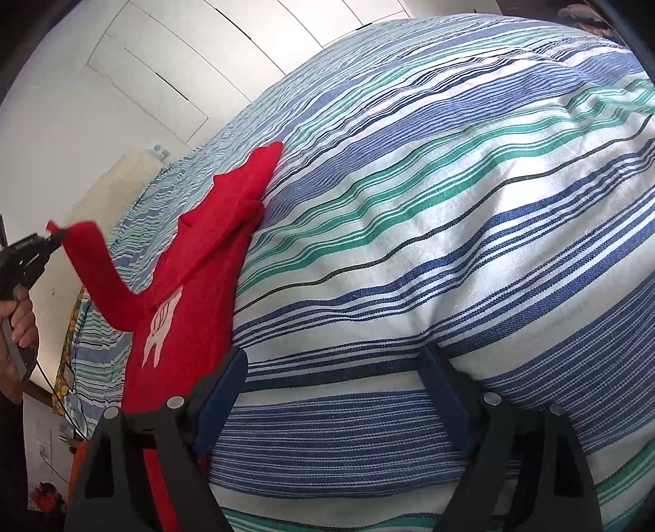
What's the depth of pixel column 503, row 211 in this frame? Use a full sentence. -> The z-distance from the camera to pixel column 503, row 211 is 8.7 cm.
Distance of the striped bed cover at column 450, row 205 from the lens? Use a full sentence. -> The camera depth at the striped bed cover at column 450, row 205 is 11.0 cm.
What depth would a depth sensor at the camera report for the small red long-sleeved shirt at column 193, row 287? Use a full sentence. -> The distance from the camera to the small red long-sleeved shirt at column 193, row 287 comes out to 24.9 cm.
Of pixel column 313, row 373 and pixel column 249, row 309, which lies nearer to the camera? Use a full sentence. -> Of pixel column 313, row 373 and pixel column 249, row 309, the shallower in depth is pixel column 313, row 373.
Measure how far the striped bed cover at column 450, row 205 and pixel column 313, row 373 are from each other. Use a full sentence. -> The segment joining the striped bed cover at column 450, row 205 and pixel column 313, row 373 has a length of 10.6 cm.
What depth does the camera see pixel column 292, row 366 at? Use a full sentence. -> The camera is separated from pixel column 292, row 366 by 12.3 cm.
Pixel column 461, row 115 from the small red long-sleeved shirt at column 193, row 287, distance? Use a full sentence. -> Going straight from pixel column 461, row 115 to the small red long-sleeved shirt at column 193, row 287 covers 30.1 cm.
